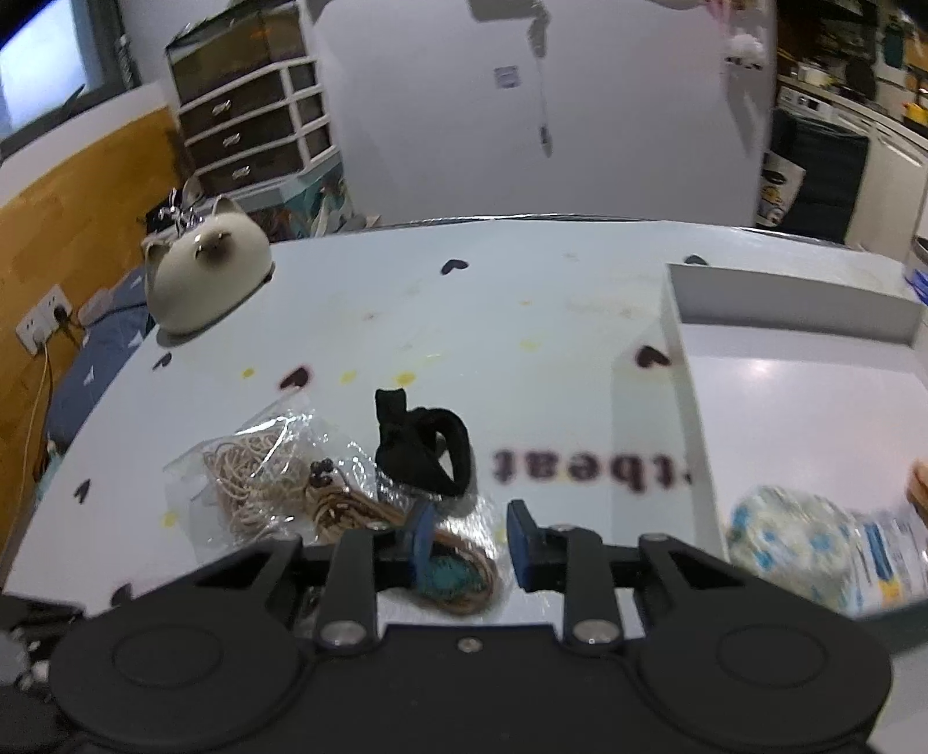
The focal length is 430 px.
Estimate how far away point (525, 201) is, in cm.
105.5
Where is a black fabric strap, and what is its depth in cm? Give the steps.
Pixel: (407, 456)
Edge pixels: (380, 442), (468, 442)
Size in the image = 468 - 380 = 88 px
Actual size ≈ 5.4 cm
Distance = focal length * actual size / size in the image = 430 * 5.4 / 88 = 26.4 cm
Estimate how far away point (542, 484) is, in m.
0.254
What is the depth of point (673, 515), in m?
0.225
